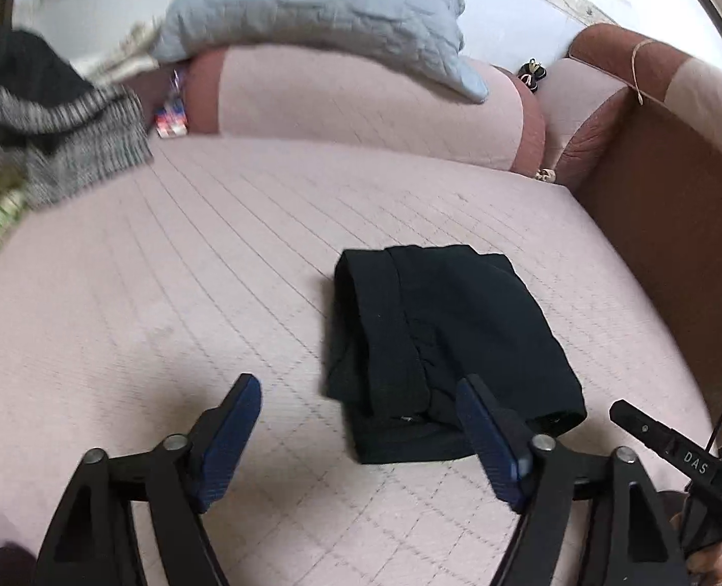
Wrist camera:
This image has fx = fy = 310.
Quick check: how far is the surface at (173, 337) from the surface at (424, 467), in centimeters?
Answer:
about 21.7 cm
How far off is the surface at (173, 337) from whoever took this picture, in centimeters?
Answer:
about 22.1 cm
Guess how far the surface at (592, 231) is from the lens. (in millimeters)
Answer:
about 507 mm
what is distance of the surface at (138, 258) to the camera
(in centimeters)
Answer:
about 26.6 cm
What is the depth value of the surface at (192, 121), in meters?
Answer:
about 0.479 m
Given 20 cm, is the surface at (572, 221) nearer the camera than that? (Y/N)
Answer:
N
